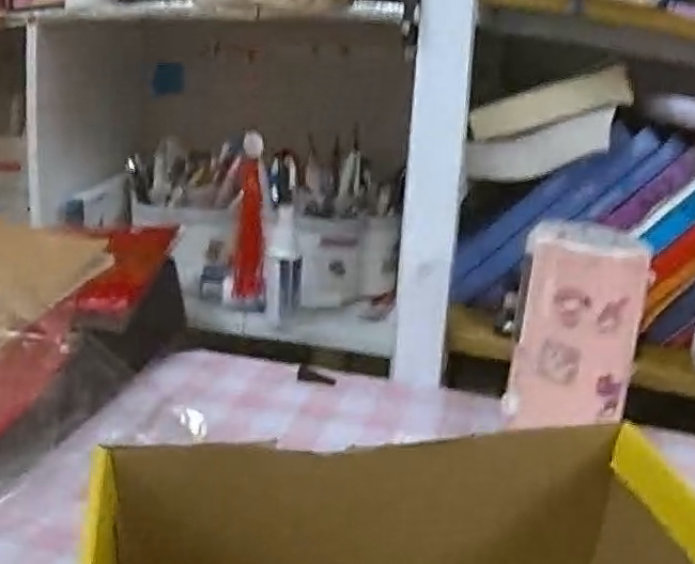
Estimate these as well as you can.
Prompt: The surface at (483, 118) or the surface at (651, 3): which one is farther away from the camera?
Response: surface at (483, 118)

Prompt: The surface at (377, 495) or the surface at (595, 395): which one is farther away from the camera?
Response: surface at (595, 395)

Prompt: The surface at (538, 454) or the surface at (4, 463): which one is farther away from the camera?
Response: surface at (4, 463)

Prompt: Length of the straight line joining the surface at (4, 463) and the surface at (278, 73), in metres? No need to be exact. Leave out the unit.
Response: 0.60

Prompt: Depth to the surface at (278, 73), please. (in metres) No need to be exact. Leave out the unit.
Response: 0.93

